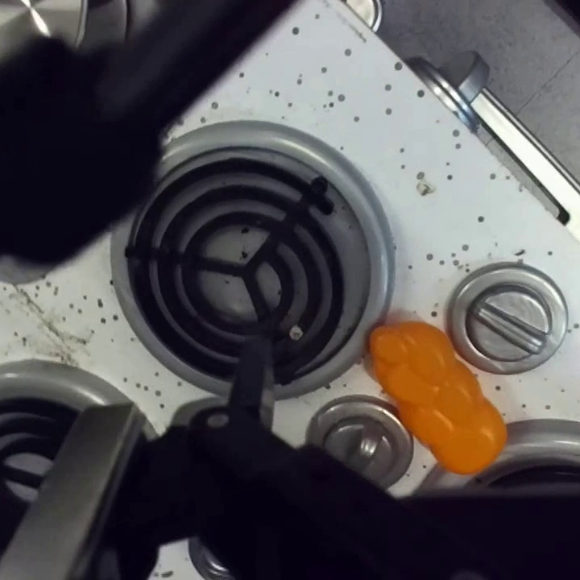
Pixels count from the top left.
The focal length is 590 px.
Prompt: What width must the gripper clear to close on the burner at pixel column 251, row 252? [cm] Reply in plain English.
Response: Close to 11.8 cm.

